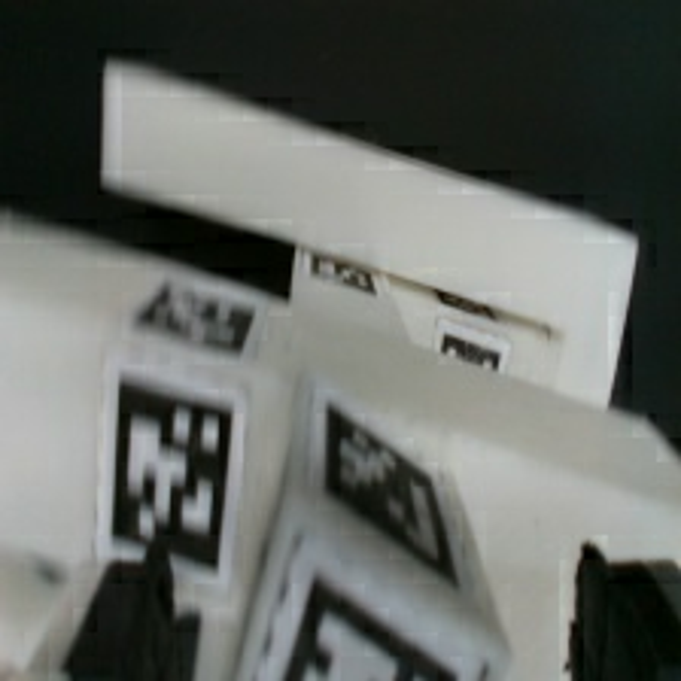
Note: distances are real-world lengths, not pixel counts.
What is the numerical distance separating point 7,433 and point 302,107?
11.3 cm

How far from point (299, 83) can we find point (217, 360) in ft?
0.33

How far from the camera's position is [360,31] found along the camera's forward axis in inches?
6.67

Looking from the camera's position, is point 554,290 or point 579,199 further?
point 579,199

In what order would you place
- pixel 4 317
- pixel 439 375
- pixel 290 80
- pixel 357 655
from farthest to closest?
pixel 290 80 → pixel 439 375 → pixel 4 317 → pixel 357 655

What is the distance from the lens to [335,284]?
0.459ft

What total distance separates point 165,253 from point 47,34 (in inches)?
2.21

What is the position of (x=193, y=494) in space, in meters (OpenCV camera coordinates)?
(-0.028, 0.016, 0.088)

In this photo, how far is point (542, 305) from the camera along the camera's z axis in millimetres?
159

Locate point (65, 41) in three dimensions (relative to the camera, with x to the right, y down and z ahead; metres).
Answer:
(-0.097, -0.057, 0.166)

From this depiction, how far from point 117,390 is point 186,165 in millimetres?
74

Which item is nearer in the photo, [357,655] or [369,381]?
[357,655]

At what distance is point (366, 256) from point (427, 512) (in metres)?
0.09

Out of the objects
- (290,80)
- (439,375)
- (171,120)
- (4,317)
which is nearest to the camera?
(4,317)

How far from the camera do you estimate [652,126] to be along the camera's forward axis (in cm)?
18.0

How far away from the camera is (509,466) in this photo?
0.09 metres

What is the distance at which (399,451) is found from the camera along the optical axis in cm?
8.3

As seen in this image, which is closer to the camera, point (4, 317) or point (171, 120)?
point (4, 317)

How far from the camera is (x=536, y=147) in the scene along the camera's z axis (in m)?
0.18

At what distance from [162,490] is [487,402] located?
0.215 feet

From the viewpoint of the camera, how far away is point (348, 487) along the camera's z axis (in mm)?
66

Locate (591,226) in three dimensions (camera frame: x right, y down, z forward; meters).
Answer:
(0.079, -0.020, 0.155)

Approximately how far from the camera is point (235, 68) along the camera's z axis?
169 millimetres
